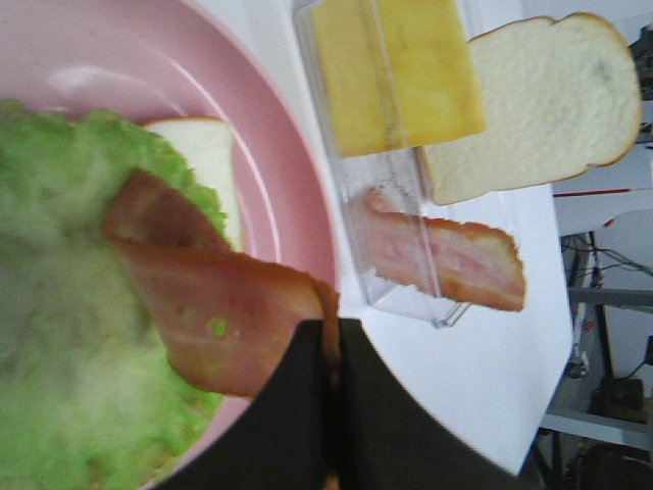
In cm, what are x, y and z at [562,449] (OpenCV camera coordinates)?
(102.9, 98.2, 219.9)

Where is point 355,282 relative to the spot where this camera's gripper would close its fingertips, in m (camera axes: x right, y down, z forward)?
(0.018, 0.004, 0.176)

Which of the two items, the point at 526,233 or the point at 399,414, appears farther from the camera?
the point at 526,233

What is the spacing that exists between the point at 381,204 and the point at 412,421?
0.20 m

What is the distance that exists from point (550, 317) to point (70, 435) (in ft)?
1.84

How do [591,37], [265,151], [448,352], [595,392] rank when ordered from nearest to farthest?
[265,151] → [591,37] → [448,352] → [595,392]

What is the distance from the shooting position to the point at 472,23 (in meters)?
0.33

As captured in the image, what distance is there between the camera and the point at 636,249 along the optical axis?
285.4 centimetres

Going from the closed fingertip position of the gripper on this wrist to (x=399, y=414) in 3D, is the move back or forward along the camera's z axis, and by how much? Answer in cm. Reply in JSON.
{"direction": "back", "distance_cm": 4.3}

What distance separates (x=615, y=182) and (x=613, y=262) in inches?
61.22

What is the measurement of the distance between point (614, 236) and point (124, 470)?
3.24 metres

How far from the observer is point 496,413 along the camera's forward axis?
45.1cm

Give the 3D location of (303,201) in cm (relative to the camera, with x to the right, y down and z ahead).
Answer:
(-0.9, -0.9, 22.4)

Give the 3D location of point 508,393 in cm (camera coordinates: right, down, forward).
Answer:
(17.3, 16.1, 47.7)

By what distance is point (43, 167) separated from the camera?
0.456ft

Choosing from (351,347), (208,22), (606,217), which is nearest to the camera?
(351,347)

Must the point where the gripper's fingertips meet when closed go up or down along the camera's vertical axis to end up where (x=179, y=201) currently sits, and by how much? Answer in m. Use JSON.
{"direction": "up", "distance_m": 0.038}

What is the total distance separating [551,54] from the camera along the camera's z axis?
30.1cm

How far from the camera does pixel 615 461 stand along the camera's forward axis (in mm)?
1981

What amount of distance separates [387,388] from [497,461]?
43.2cm

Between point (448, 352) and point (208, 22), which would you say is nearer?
point (208, 22)

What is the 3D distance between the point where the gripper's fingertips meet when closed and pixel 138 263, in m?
0.07

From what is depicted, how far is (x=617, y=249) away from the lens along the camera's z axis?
2913mm

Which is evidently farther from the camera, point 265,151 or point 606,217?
point 606,217

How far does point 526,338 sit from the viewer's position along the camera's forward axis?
0.52m

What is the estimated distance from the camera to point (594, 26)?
293 mm

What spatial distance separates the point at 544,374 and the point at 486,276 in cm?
39.0
